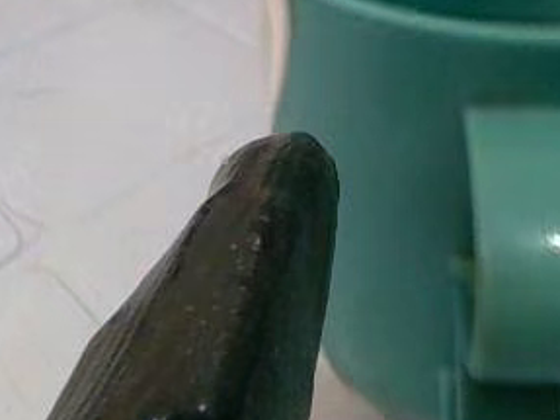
Operator: What distance is the surface at (242, 313) from the camera at? Tell me briefly.
Robot: Roughly 6.5 cm from the viewpoint.
Operator: Tell me the distance from the viewpoint to the surface at (254, 315). Tell me briefly.
Robot: The camera is 6.6 cm from the surface at (254, 315).
Operator: depth from camera for the surface at (319, 157)
Tell me briefly.
Robot: It's about 10.2 cm away.
Operator: Looking at this photo, is the surface at (299, 192) or the surface at (96, 137) farther from where the picture was taken? Tell me briefly.
Robot: The surface at (96, 137) is further.
Operator: What depth does the camera see the surface at (520, 116) at? Tell me briefly.
Robot: The surface at (520, 116) sits about 10.0 cm away.
Operator: Calculate the distance from the surface at (307, 202) to the surface at (319, 157). Tell me briefly.
Robot: About 1.6 cm, straight-line.
Operator: In this photo, does the surface at (307, 202) lie less than 4.3 cm from the point the shot was taken from?
Robot: no
